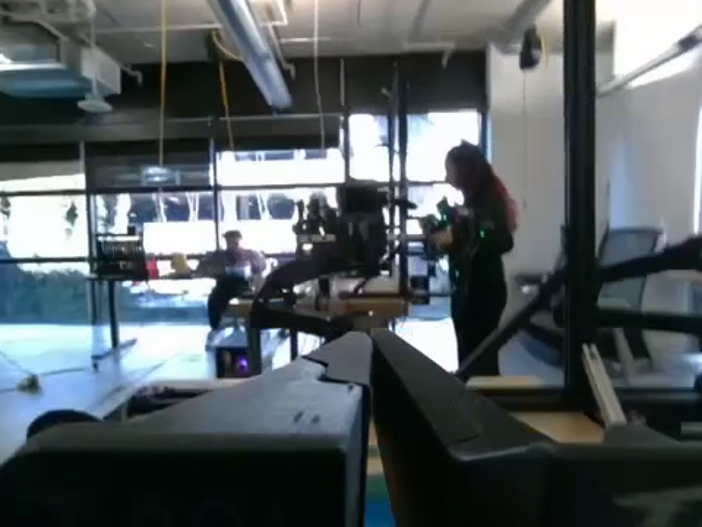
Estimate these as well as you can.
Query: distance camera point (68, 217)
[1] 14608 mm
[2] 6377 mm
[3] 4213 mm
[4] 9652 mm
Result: 3
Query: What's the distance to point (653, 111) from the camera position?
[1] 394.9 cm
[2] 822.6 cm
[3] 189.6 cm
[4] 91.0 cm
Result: 1
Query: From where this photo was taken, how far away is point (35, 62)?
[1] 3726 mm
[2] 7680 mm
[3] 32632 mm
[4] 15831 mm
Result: 1
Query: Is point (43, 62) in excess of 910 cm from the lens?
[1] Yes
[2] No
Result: 2
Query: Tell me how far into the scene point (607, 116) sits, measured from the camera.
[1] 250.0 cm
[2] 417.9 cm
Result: 2
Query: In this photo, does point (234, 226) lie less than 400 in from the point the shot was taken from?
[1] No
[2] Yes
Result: 2
